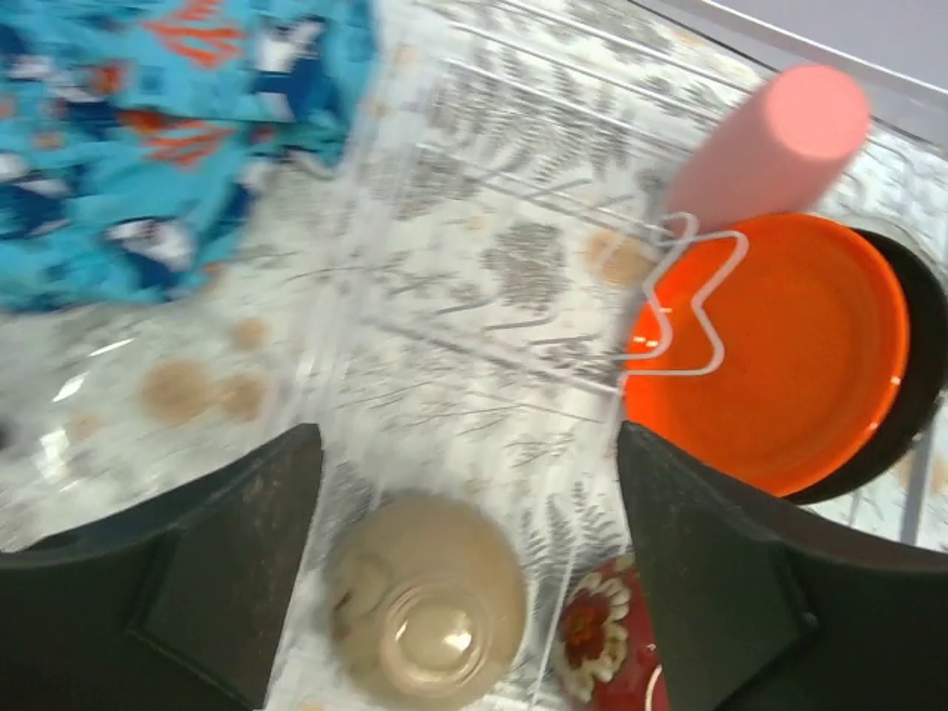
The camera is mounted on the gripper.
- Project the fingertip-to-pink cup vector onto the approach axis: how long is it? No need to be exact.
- About 0.17 m.
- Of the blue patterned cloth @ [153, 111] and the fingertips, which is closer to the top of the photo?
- The blue patterned cloth @ [153, 111].
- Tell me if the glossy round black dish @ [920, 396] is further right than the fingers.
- Yes.
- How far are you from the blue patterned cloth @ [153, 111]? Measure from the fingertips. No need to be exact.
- About 0.28 m.
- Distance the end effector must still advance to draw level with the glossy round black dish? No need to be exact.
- About 0.06 m.
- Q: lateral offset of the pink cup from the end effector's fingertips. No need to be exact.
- Right 0.15 m.
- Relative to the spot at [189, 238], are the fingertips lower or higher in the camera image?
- Lower.
